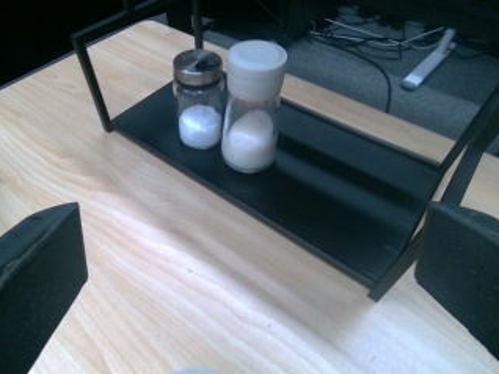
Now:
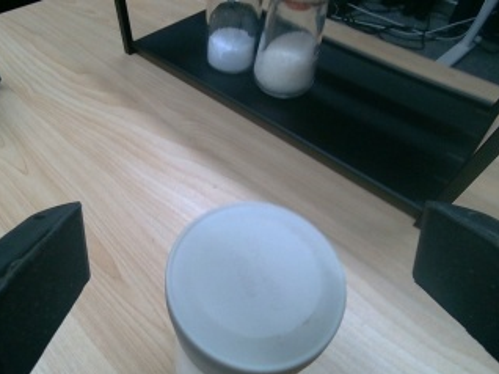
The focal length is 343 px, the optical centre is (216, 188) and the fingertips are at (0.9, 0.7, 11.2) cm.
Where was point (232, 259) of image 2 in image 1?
out of view
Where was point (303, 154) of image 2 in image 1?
[269, 229]
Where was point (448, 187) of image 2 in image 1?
[399, 259]
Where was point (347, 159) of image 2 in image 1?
[307, 234]
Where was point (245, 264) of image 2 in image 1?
out of view
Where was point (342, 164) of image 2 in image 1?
[303, 240]
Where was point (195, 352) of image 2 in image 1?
out of view
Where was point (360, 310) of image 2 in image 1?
out of view
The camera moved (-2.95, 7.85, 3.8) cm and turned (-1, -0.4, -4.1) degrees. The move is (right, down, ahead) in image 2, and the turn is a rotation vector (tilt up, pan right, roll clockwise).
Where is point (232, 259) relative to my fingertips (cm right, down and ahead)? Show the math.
In image 1: out of view, so can't triangulate
Depth by eye: about 12.2 cm
Right of the camera = (x - centre x) * depth / focal length = (232 - 216) * 12.2 / 343 = 0.6 cm
Down from the camera = (y - centre y) * depth / focal length = (259 - 188) * 12.2 / 343 = 2.5 cm
From the fingertips = (right, down, depth) - fingertips = (0.6, 2.5, 12.2) - (0.9, 0.7, 11.2) = (-0.3, 1.8, 1.0) cm
Would the fingertips close on that exact spot? no
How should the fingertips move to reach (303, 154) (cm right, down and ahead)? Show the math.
In image 1: (269, 229)
Lens distortion: small
Corrected for the turn = (269, 229) rotated by (1, 0.4, 4.1) degrees = (268, 227)
Disparity in y = 227 - 154 = 73 px
Pixels from centre = 227 - 188 = 39 px
Depth = (focal length * move down - pixels from centre * move ahead) / disparity = (343 * 7.85 - 39 * 3.8) / 73 = (2692.55 - 148.2) / 73 = 2544.35 / 73 = 34.9 cm
Right of the camera = (x - centre x) * depth / focal length = (303 - 216) * 34.9 / 343 = 8.9 cm
Down from the camera = (y - centre y) * depth / focal length = (154 - 188) * 34.9 / 343 = -3.5 cm
From the fingertips = (right, down, depth) - fingertips = (8.9, -3.5, 34.9) - (0.9, 0.7, 11.2) = (8.0, -4.2, 23.7) cm
Would the fingertips close on that exact spot? no
